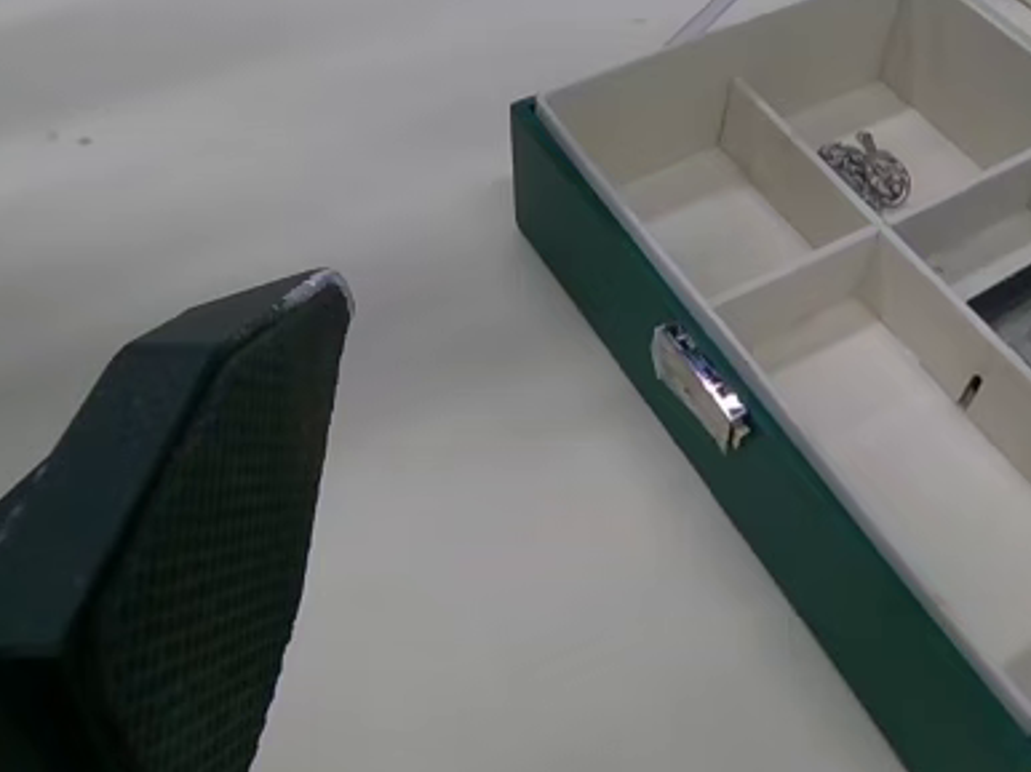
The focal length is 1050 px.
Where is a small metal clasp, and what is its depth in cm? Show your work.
Pixel: (687, 372)
Edge pixels: (654, 333), (743, 440)
Size in the image = √((743 − 654)² + (440 − 333)²) = 139 px
Real size ≈ 3.6 cm
Distance from the camera = focal length × real size ÷ size in the image = 1050 × 3.6 ÷ 139 = 27.2 cm
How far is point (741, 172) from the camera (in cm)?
38.3
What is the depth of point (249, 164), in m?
0.383
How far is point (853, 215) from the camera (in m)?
0.335
